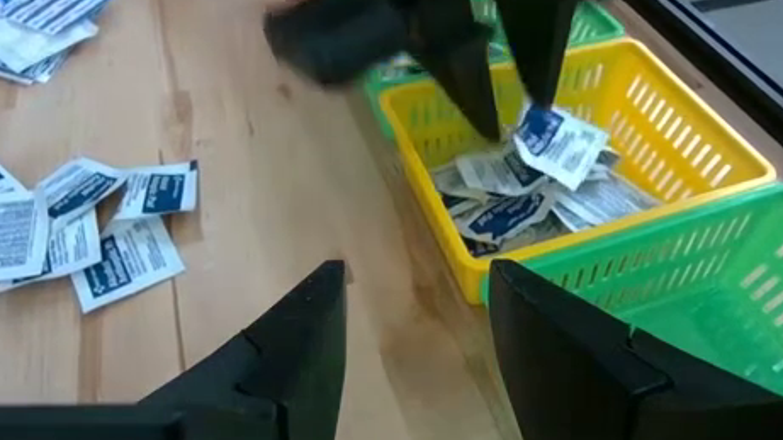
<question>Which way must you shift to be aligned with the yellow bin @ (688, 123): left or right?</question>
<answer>right</answer>
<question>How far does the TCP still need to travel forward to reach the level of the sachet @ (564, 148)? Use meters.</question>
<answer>0.169</answer>
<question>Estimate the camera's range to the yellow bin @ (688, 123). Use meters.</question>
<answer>0.279</answer>
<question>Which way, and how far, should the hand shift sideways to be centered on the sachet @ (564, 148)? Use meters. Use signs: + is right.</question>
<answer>0.082</answer>
